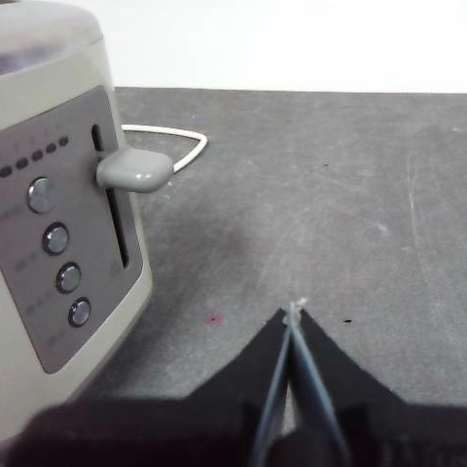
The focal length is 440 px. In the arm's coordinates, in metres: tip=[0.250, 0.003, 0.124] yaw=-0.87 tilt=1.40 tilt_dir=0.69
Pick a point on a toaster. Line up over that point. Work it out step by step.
Toaster: pixel (67, 281)
Going straight down, the gripper lands: below the image
Offset right in the image: about -0.099 m
Offset up in the image: about 0.051 m
Image right, in the arm's axes = (cos(yaw), sin(yaw)) = (cos(-0.87), sin(-0.87)) = (0.645, -0.764)
Image up, in the arm's axes = (-sin(yaw), cos(yaw)) = (0.764, 0.645)
Move = offset right * image right + offset up * image up = -0.099 * (0.645, -0.764) + 0.051 * (0.764, 0.645) = (-0.025, 0.109) m
Goal = tip + move = (0.250, 0.003) + (-0.025, 0.109) = (0.225, 0.112) m
Distance to move = sqrt((-0.025)^2 + 0.109^2) = 0.112 m
Lined up before the move (within 0.02 m)? 0.112 >= 0.02, so no
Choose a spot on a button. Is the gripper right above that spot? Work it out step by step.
Button: pixel (41, 192)
Going straight down, the gripper lands: below the image
Offset right in the image: about -0.100 m
Offset up in the image: about 0.053 m
Image right, in the arm's axes = (cos(yaw), sin(yaw)) = (cos(-0.87), sin(-0.87)) = (0.645, -0.764)
Image up, in the arm's axes = (-sin(yaw), cos(yaw)) = (0.764, 0.645)
Move = offset right * image right + offset up * image up = -0.100 * (0.645, -0.764) + 0.053 * (0.764, 0.645) = (-0.024, 0.111) m
Goal = tip + move = (0.250, 0.003) + (-0.024, 0.111) = (0.226, 0.114) m
Distance to move = sqrt((-0.024)^2 + 0.111^2) = 0.114 m
Lined up (within 0.02 m)? 0.114 >= 0.02, so no
